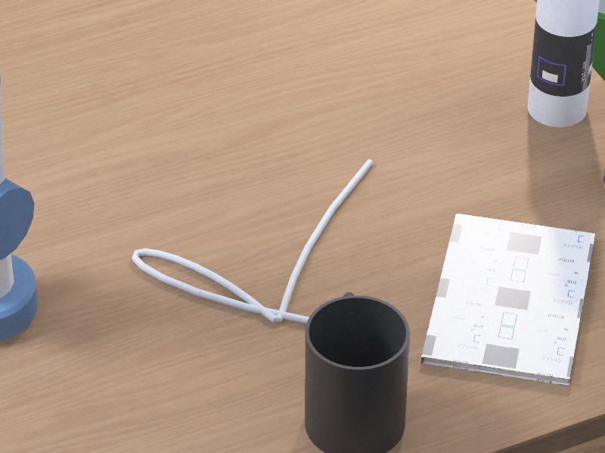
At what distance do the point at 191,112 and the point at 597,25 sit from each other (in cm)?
107.9

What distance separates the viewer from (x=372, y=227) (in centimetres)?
222.3

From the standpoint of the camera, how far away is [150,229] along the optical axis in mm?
2220

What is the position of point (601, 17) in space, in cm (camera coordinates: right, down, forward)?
(42.0, -29.3, 326.4)

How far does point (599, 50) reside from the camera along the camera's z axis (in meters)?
3.30

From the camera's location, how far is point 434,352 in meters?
2.09

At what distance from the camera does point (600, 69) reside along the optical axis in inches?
130.80

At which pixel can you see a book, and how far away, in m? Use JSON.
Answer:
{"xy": [510, 300], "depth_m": 2.139}

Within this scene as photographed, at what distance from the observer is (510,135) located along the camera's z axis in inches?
91.50

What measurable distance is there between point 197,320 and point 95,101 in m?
0.33

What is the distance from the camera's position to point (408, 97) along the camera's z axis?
2.37 meters

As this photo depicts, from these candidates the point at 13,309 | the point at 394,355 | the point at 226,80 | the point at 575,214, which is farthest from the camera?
the point at 226,80

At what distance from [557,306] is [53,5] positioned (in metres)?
0.68

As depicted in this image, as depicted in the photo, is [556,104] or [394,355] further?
[556,104]

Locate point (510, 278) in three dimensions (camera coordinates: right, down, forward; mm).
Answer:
(193, 49, 2159)

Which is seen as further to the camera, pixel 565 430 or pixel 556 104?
pixel 556 104

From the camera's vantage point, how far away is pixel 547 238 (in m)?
2.20

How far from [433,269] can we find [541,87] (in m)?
0.25
